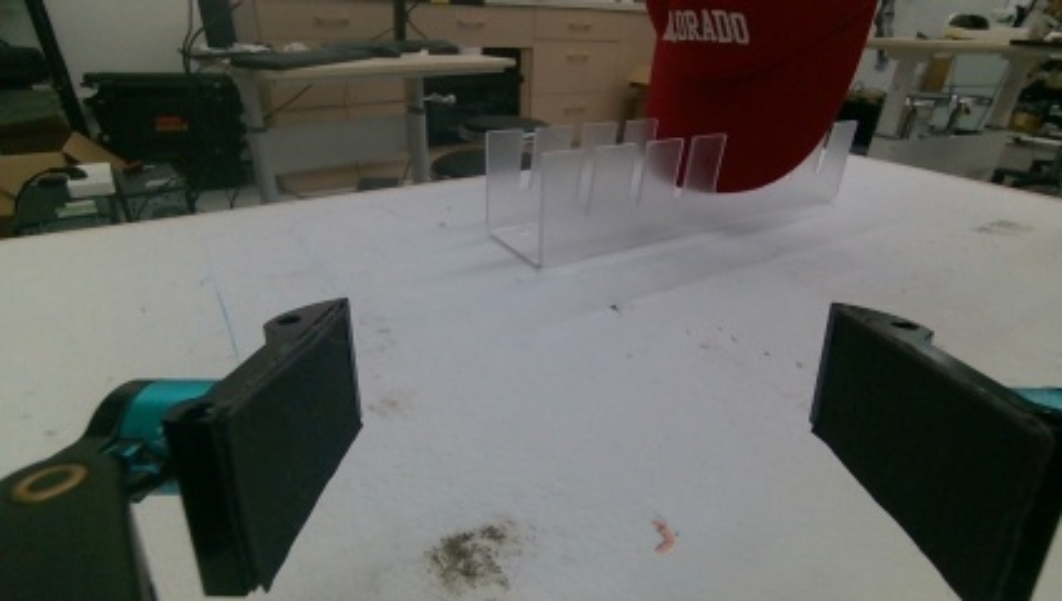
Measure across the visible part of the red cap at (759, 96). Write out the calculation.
Real size ~ 12.5 cm
Edge pixels: (649, 96), (842, 96)
Apparent size = 842 - 649 = 193 px
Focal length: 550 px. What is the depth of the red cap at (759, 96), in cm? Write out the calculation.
Distance = focal length * real size / apparent size = 550 * 12.5 / 193 = 35.6 cm
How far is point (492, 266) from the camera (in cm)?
32.3
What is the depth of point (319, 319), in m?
0.093
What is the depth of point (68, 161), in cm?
182.2
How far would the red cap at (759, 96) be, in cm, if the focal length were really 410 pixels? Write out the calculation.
Distance = focal length * real size / apparent size = 410 * 12.5 / 193 = 26.6 cm
